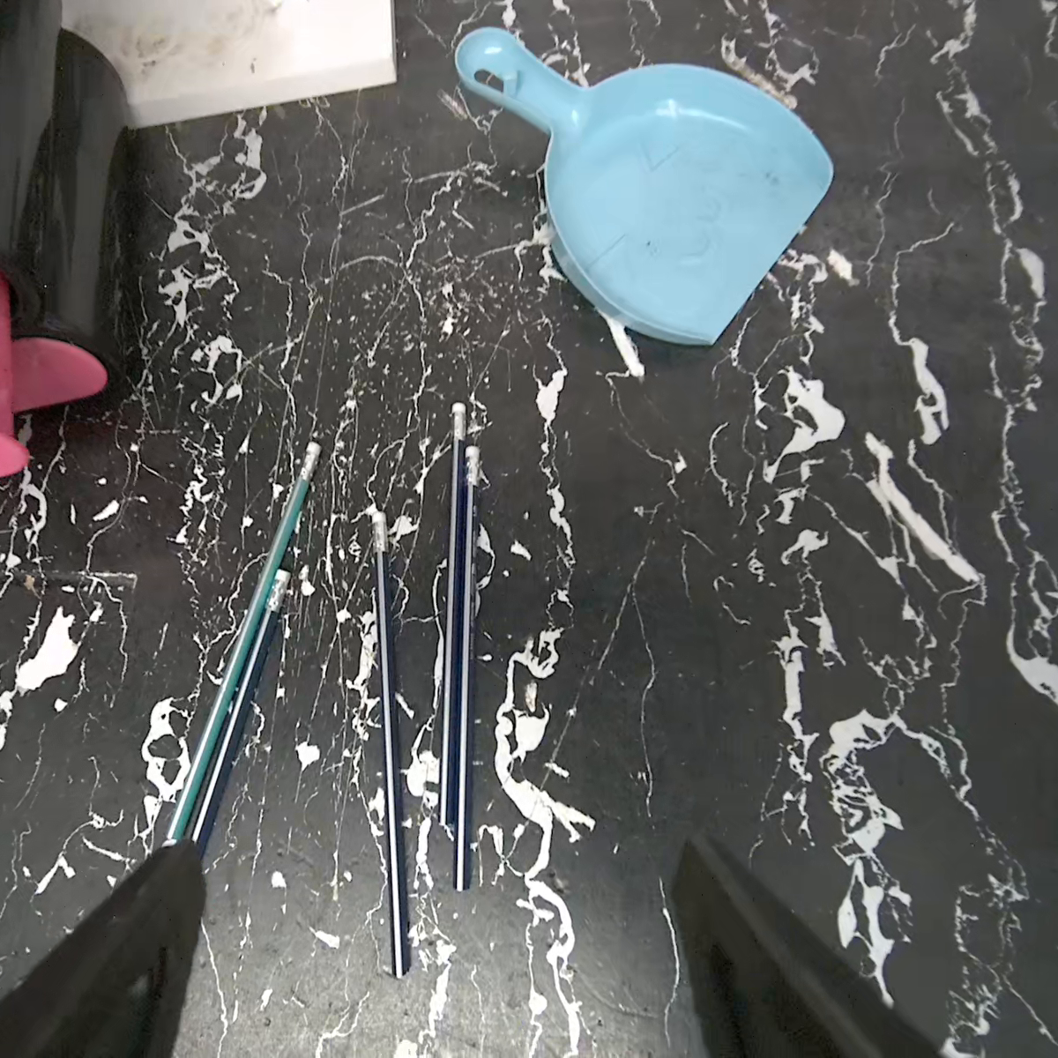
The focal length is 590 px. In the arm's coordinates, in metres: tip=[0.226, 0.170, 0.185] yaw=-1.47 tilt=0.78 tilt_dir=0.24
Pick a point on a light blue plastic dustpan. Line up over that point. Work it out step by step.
Light blue plastic dustpan: at (686, 167)
Where the gripper would land: (500, 789)
Gap right in the picture ≈ 0.111 m
Gap up in the picture ≈ 0.301 m
Picture right, in the arm's axes = (cos(yaw), sin(yaw)) = (cos(-1.47), sin(-1.47)) = (0.101, -0.995)
Picture up, in the arm's axes = (-sin(yaw), cos(yaw)) = (0.995, 0.101)
Move = gap right × picture right + gap up × picture up = 0.111 × (0.101, -0.995) + 0.301 × (0.995, 0.101) = (0.311, -0.080) m
Goal = tip + move = (0.226, 0.170) + (0.311, -0.080) = (0.537, 0.090) m
Length of the move = √(0.311² + (-0.080)²) = 0.321 m
Already lined up (within 0.02 m)? 0.321 ≥ 0.02, so no
